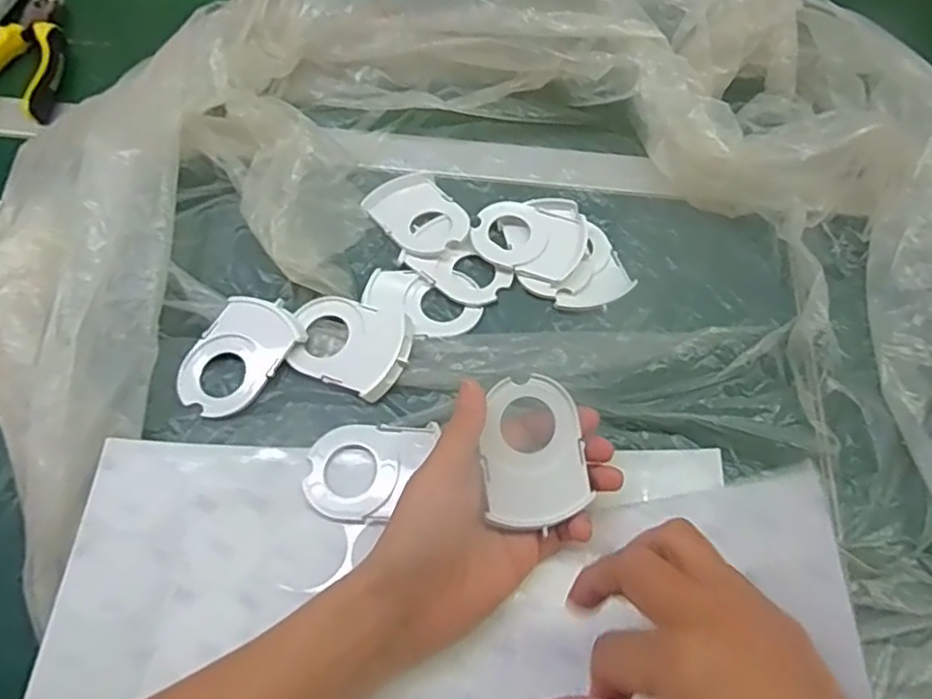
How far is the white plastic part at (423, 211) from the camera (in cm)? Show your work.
Endpoints: (384, 183), (451, 250)
Actual span ≈ 6.8 cm
Apparent span = √((451 - 384)² + (250 - 183)²) = 95 px
Focal length ≈ 670 px
Distance from the camera = focal length · actual span / apparent span = 670 · 6.8 / 95 = 48.0 cm
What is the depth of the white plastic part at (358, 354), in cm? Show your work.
Endpoints: (295, 317), (411, 342)
Actual span ≈ 7.5 cm
Apparent span = √((411 - 295)² + (342 - 317)²) = 119 px
Distance from the camera = focal length · actual span / apparent span = 670 · 7.5 / 119 = 42.2 cm
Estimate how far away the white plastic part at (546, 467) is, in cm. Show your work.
Endpoints: (536, 374), (536, 531)
Actual span ≈ 8.3 cm
Apparent span = 531 - 374 = 157 px
Distance from the camera = focal length · actual span / apparent span = 670 · 8.3 / 157 = 35.4 cm
